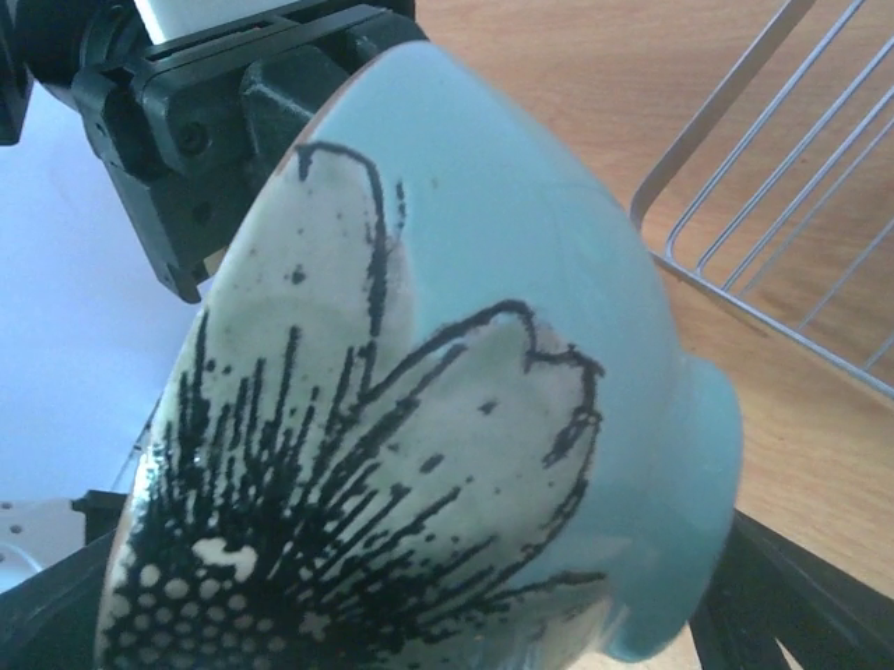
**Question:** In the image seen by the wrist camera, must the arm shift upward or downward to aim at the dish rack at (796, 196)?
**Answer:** Up.

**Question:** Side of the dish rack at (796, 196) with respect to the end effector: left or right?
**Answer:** Right.

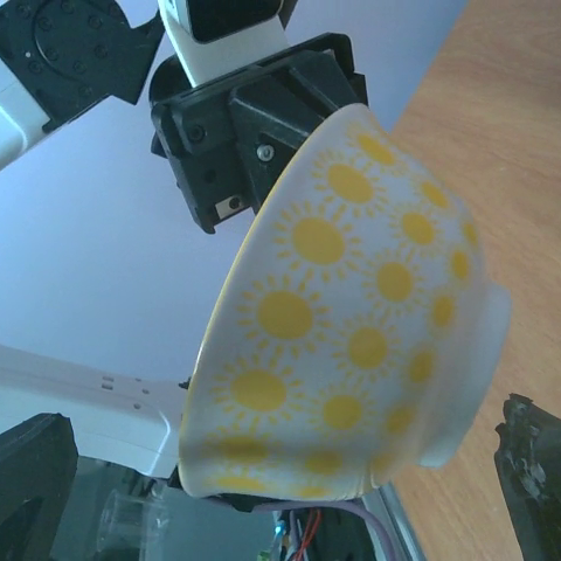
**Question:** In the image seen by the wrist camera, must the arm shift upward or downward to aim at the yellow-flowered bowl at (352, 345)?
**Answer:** Up.

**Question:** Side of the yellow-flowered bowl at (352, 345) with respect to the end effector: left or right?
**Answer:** Right.

